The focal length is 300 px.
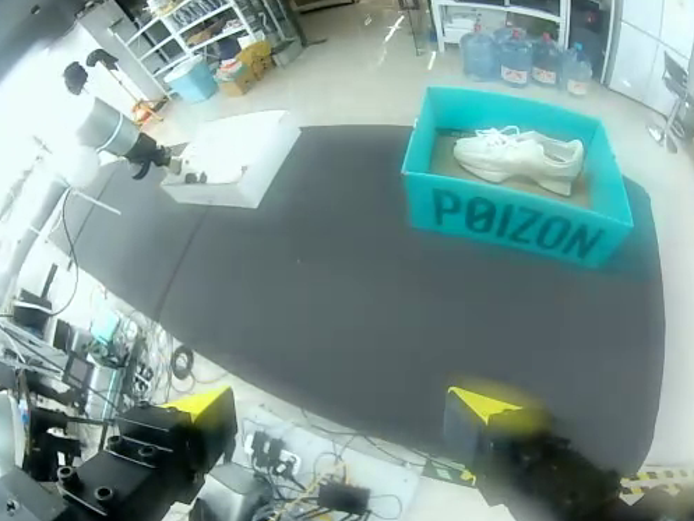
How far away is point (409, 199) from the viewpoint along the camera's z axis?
1.648 feet

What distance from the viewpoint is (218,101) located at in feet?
9.707

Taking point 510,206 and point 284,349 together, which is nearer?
point 510,206

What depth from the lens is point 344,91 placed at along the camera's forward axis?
87.31 inches

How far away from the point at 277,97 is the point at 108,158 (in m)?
3.336

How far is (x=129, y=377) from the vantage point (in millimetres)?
1507

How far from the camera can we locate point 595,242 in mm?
369

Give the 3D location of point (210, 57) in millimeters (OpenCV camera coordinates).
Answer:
(-1967, -3031, 3237)

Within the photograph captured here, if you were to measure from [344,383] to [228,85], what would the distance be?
132.46 inches

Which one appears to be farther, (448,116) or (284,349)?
(448,116)

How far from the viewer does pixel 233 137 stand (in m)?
0.764

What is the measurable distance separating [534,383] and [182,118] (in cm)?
429.6

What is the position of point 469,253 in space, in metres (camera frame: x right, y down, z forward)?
(0.230, -0.016, 0.521)

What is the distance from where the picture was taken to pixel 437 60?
2.140m

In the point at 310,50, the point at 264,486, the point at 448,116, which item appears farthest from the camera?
the point at 310,50

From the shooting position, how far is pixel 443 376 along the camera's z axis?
0.440 m

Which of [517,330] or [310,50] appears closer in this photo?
[517,330]

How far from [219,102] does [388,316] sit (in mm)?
3505

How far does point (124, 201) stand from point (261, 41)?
9.022 feet

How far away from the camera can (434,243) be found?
0.550 meters

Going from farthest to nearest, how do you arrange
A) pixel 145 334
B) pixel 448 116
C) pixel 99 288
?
pixel 99 288 > pixel 145 334 > pixel 448 116

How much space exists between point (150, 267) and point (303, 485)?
1.004 meters

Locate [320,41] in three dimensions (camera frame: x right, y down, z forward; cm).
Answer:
(-32.2, -280.5, 298.2)
